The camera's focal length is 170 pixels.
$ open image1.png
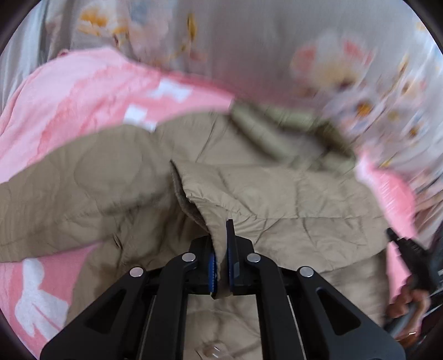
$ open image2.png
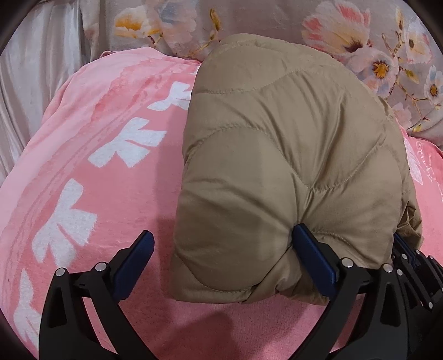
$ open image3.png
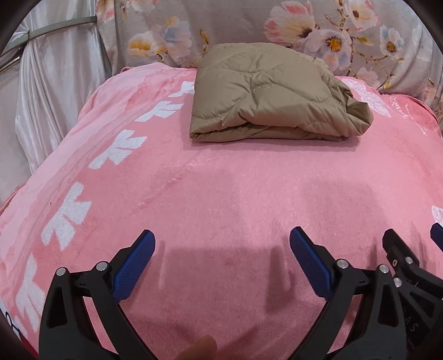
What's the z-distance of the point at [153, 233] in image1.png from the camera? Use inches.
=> Estimated at 5.5 inches.
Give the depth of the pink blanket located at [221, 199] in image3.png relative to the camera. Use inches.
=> I'd say 6.7 inches.
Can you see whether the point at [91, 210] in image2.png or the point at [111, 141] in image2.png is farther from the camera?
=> The more distant is the point at [111, 141] in image2.png.
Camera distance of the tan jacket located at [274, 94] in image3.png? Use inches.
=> About 7.6 inches.
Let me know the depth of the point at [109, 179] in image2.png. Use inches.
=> Its depth is about 6.8 inches.
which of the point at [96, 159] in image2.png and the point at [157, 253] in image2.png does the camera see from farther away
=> The more distant is the point at [96, 159] in image2.png.
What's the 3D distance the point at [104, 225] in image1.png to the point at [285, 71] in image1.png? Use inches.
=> About 16.1 inches.
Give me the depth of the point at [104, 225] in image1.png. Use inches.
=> Somewhere near 5.2 inches.
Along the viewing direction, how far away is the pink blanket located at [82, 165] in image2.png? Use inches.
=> Approximately 7.2 inches.
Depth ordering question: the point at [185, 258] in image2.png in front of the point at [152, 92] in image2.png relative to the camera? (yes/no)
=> Yes.
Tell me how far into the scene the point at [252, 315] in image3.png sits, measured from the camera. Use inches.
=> Close to 3.5 inches.
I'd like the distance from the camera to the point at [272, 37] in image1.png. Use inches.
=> That's 9.2 inches.
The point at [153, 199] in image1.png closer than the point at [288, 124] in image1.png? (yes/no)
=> Yes.
